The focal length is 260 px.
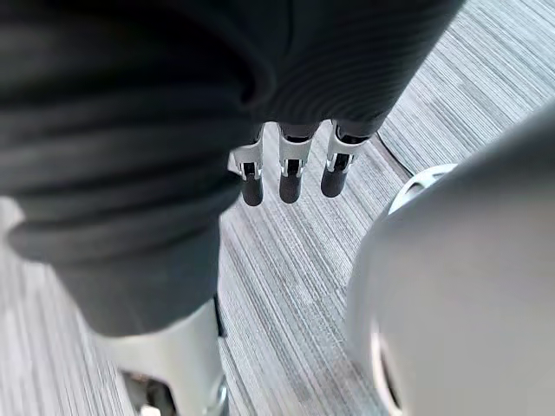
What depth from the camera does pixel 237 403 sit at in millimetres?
538

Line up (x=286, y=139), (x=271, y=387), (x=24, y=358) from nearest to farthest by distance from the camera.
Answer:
(x=286, y=139) → (x=271, y=387) → (x=24, y=358)

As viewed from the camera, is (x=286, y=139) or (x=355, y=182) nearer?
(x=286, y=139)

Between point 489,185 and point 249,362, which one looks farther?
point 249,362

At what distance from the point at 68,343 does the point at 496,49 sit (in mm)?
1194

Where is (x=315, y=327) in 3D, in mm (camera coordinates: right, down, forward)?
(87, 212, 517)

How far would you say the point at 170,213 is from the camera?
53 mm

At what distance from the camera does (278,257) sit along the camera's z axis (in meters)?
0.56

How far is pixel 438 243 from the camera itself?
12.2cm

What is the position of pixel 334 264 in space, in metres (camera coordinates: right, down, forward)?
(0.126, 0.092, 0.525)

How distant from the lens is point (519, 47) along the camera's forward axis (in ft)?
1.59

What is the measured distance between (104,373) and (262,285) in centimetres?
46.8

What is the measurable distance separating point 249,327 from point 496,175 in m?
0.53

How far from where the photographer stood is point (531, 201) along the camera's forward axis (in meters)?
0.10

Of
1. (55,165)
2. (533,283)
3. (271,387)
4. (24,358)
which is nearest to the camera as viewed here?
(55,165)

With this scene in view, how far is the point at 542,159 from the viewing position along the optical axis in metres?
0.10

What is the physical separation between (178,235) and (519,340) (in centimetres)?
13.0

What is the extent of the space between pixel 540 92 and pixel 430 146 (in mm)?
205

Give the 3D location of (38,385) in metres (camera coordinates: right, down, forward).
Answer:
(-0.645, 0.462, 0.718)

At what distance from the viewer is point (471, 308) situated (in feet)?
0.37

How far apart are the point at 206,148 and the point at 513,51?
27.92 inches

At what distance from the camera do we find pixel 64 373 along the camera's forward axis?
69.3 centimetres

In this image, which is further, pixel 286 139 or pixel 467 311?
pixel 286 139
